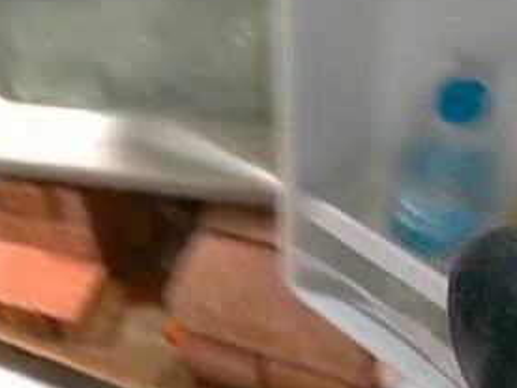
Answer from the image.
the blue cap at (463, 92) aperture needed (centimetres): 2.6
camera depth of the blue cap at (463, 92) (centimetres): 44.4
